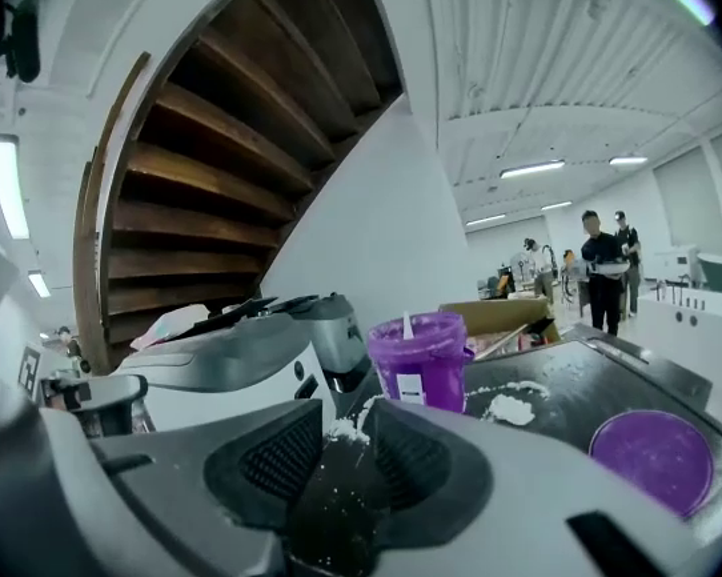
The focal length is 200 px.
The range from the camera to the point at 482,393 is 0.320 meters.
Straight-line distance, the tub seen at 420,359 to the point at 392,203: 1.325 meters.
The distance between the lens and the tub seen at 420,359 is 0.257 meters.
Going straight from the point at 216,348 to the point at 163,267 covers 1.029 meters.
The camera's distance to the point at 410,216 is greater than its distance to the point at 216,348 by 1.025 meters.
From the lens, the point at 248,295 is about 1.715 meters away.
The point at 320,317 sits 1.000 meters from the camera.
